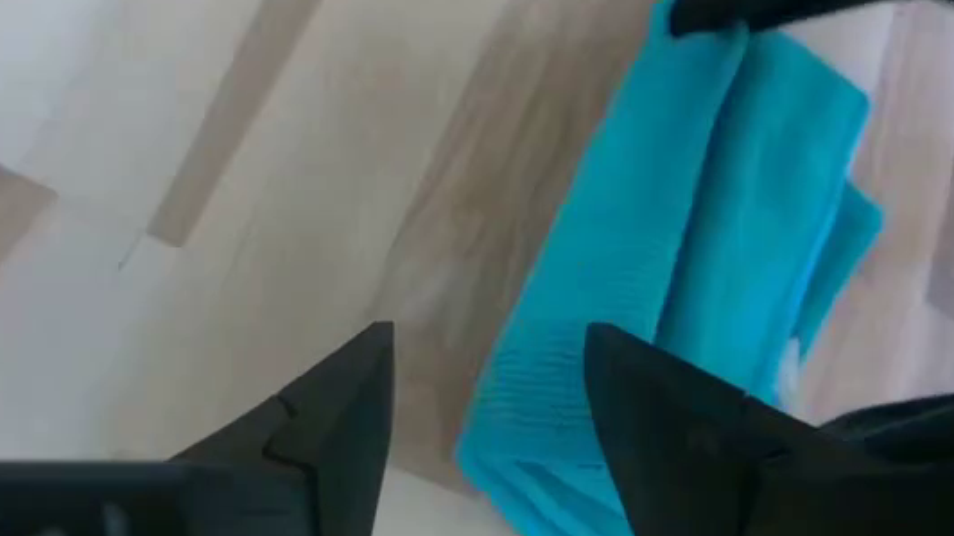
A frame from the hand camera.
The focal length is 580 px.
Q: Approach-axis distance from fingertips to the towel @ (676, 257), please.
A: 42 mm
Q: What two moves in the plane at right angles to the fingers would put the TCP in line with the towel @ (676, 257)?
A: 51 mm right, then 0 mm up
